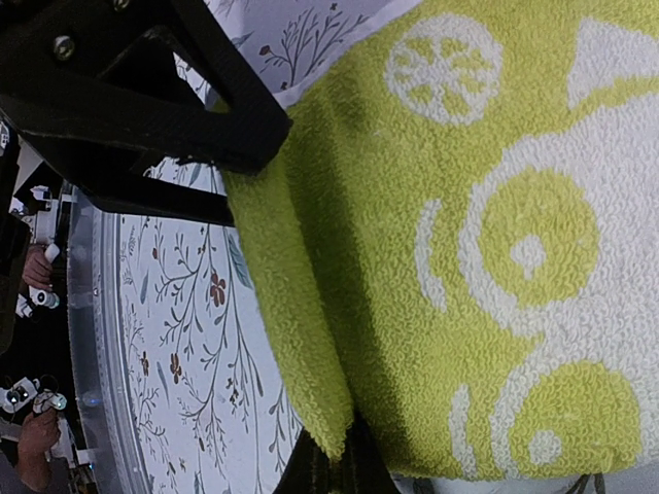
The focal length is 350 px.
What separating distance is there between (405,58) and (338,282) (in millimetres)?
62

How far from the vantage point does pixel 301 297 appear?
85 millimetres

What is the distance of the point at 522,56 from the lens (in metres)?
0.060

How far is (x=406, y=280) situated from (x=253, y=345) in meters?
0.081

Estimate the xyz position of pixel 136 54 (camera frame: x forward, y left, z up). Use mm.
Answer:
(84, 59, 58)

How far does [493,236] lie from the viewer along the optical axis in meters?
0.064

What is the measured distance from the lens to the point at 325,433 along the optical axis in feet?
0.232

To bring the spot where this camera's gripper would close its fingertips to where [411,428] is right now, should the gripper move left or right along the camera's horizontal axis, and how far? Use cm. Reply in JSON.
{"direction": "right", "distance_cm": 1.7}

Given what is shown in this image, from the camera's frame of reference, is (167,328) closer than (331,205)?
No

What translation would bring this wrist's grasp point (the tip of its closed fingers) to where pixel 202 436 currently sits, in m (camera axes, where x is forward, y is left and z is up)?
(0.071, 0.072, -0.053)

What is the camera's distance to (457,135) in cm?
7.1

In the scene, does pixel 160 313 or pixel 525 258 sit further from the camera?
pixel 160 313

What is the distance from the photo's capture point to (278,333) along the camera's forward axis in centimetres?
8.0

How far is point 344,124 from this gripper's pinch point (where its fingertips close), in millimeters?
86

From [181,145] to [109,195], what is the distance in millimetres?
66

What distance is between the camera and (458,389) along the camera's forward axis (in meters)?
0.065

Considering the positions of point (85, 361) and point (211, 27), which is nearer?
point (211, 27)

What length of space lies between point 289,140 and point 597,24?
0.093 m

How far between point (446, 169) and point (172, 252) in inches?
6.76

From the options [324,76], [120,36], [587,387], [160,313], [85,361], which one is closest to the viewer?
[587,387]

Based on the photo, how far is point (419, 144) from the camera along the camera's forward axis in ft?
0.254

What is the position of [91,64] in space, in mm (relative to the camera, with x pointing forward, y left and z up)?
(71, 65, 49)

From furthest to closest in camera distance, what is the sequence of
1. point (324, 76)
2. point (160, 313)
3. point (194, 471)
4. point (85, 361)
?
point (85, 361) → point (160, 313) → point (194, 471) → point (324, 76)

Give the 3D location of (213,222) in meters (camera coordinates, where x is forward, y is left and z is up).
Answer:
(0.122, 0.042, 0.008)

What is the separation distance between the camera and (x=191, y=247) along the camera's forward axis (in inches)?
6.96

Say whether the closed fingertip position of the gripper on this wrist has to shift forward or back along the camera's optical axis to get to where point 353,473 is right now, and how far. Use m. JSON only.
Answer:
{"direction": "back", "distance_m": 0.031}

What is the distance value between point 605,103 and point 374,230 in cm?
5.9
